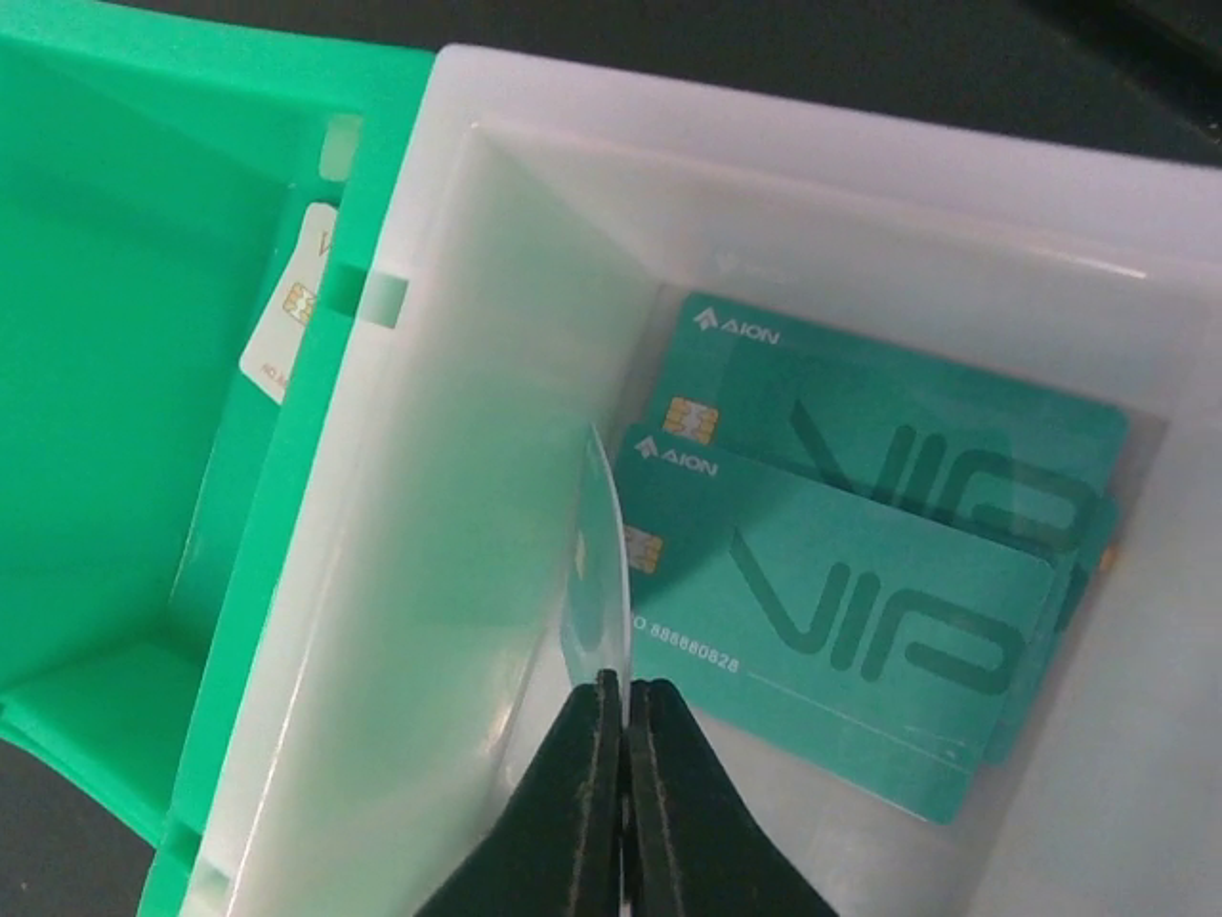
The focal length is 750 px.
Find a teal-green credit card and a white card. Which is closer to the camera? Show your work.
Teal-green credit card: pixel (850, 629), depth ≈ 14.5 cm
White card: pixel (270, 354), depth ≈ 20.8 cm
Depths: 14.5 < 20.8
Answer: teal-green credit card
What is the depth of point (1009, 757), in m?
0.134
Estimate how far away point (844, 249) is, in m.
0.094
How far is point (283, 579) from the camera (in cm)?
10.5
